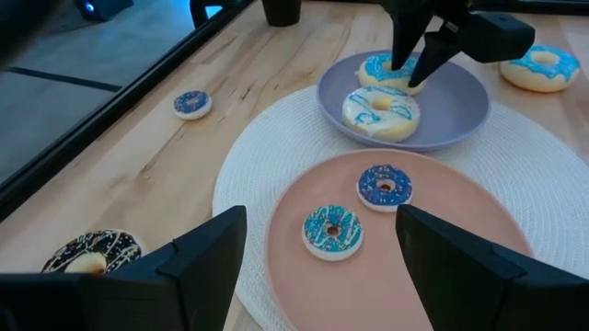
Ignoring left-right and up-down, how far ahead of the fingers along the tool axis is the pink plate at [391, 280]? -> 8 centimetres
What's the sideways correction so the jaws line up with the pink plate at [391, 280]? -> right 6 centimetres
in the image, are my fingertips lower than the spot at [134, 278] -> no
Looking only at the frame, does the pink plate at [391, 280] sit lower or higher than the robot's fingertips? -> lower
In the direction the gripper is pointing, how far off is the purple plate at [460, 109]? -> 26 centimetres
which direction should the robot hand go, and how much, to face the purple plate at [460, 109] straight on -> right 18 centimetres, then up 0 centimetres
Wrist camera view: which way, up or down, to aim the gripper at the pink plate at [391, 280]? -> down
